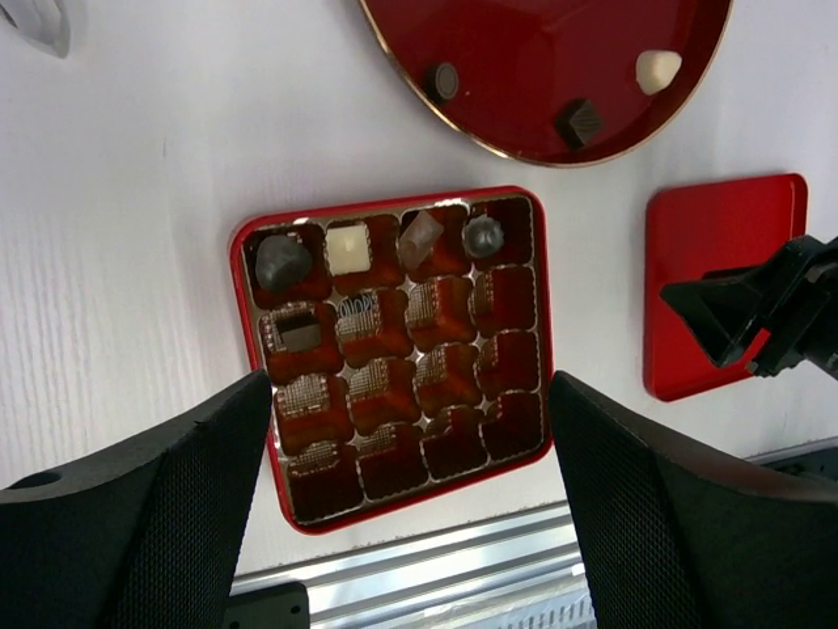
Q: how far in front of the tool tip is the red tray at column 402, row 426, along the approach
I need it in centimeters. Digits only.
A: 8.0
